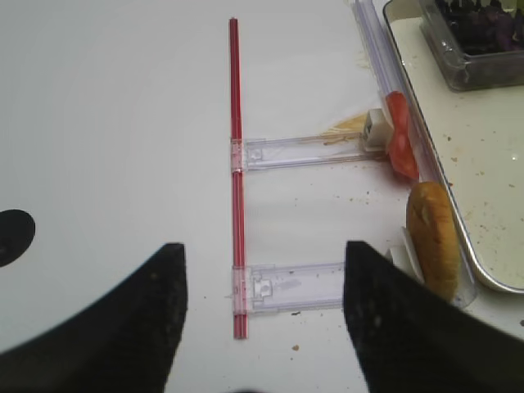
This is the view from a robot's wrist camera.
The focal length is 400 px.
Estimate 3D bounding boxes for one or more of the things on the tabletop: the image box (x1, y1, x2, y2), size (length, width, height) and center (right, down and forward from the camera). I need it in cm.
clear plastic rail: [232, 109, 392, 171]; [15.0, 3.5, 4.4]; [4.2, -5.8, 38.7] cm

